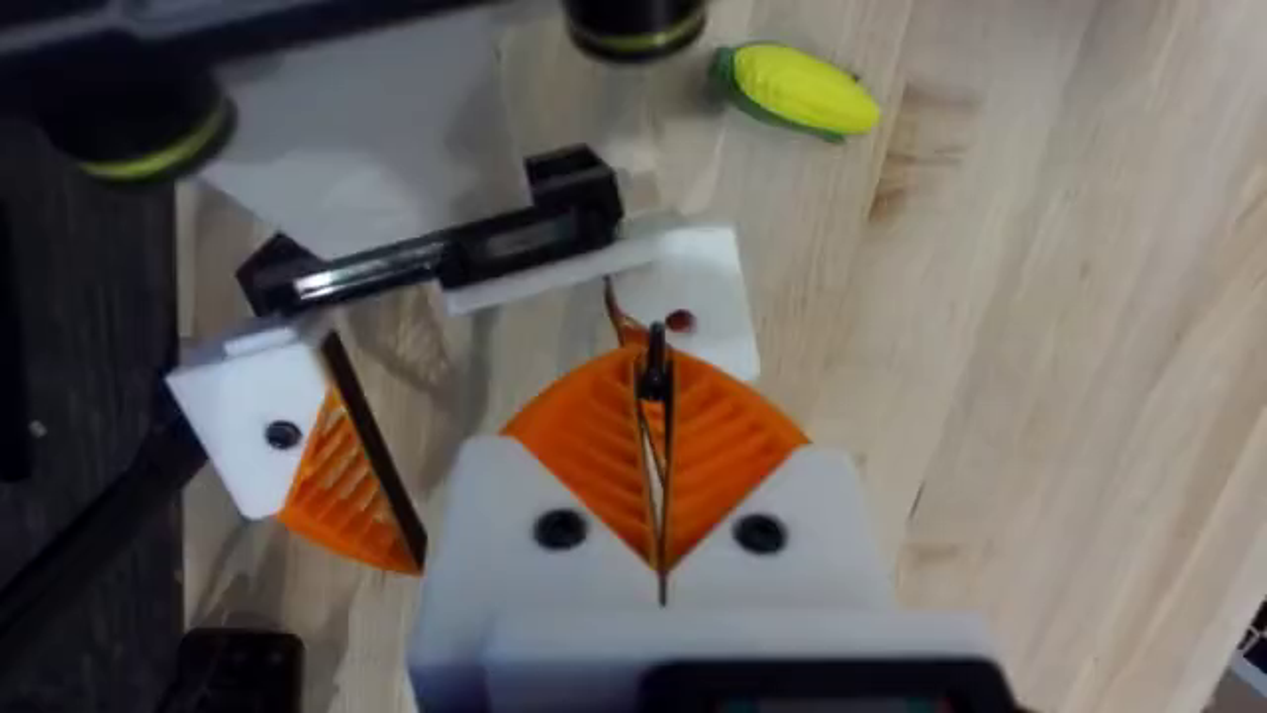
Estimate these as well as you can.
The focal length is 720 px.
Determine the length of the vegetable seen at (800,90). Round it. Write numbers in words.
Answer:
Nine centimetres.
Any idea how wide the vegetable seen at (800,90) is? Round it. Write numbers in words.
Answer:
Four centimetres.
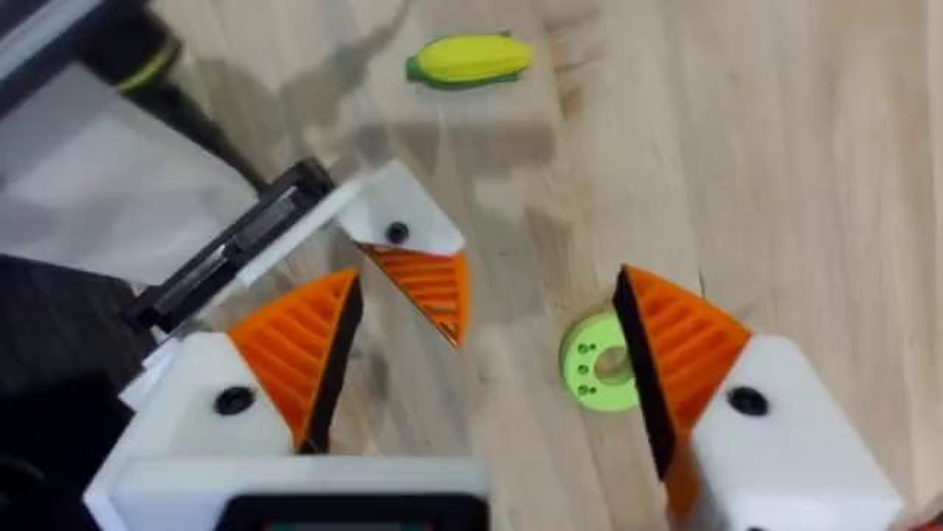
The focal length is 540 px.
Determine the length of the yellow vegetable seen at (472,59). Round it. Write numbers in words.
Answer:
Nine centimetres.
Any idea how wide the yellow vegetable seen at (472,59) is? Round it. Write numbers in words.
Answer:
Three centimetres.
